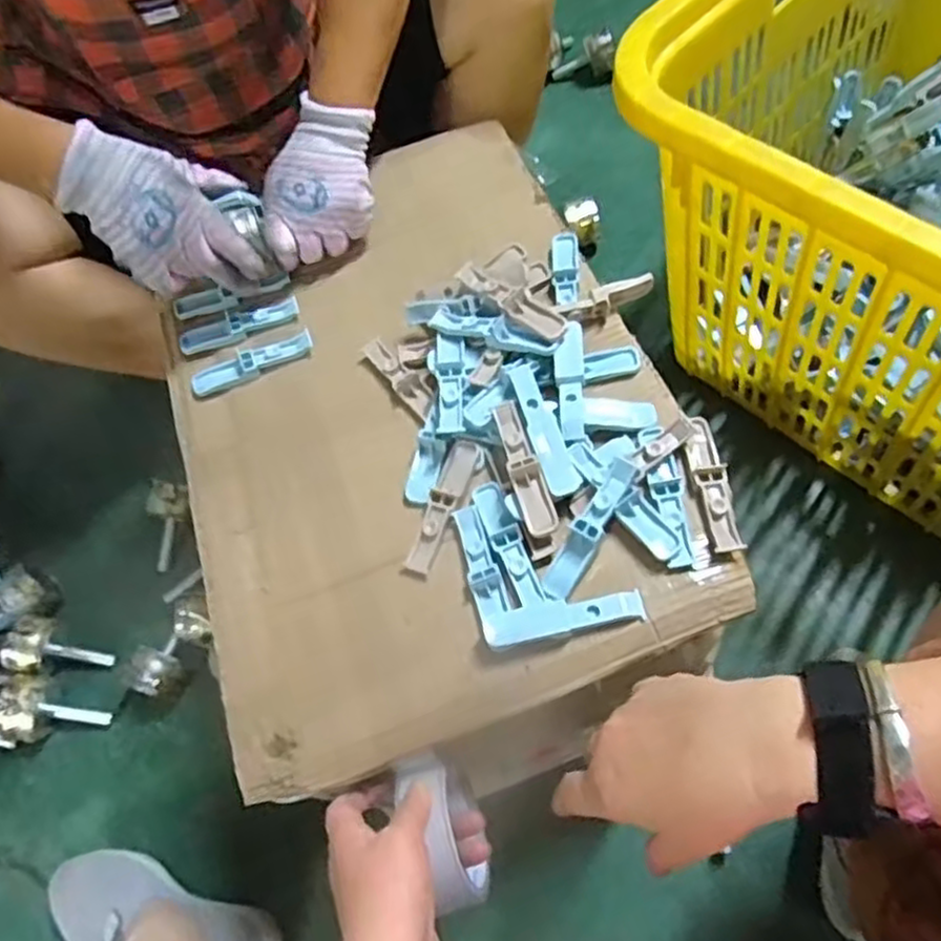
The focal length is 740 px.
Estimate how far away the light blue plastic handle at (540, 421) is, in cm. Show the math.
Edge pixels: (515, 363), (571, 496)
Actual size ≈ 9.9 cm
Size in pixels = sqrt((571 - 515)^2 + (496 - 363)^2) = 144 px
Depth = focal length * actual size / size in pixels = 740 * 9.9 / 144 = 50.9 cm
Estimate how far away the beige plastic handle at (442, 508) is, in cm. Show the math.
Edge pixels: (475, 442), (409, 573)
Actual size ≈ 10.2 cm
Size in pixels = sqrt((475 - 409)^2 + (573 - 442)^2) = 147 px
Depth = focal length * actual size / size in pixels = 740 * 10.2 / 147 = 51.3 cm
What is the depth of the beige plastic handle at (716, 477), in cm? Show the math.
Edge pixels: (693, 417), (728, 555)
Actual size ≈ 9.5 cm
Size in pixels = sqrt((728 - 693)^2 + (555 - 417)^2) = 142 px
Depth = focal length * actual size / size in pixels = 740 * 9.5 / 142 = 49.5 cm
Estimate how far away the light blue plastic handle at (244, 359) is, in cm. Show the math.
Edge pixels: (190, 389), (311, 337)
Actual size ≈ 10.7 cm
Size in pixels = sqrt((311 - 190)^2 + (389 - 337)^2) = 132 px
Depth = focal length * actual size / size in pixels = 740 * 10.7 / 132 = 60.0 cm
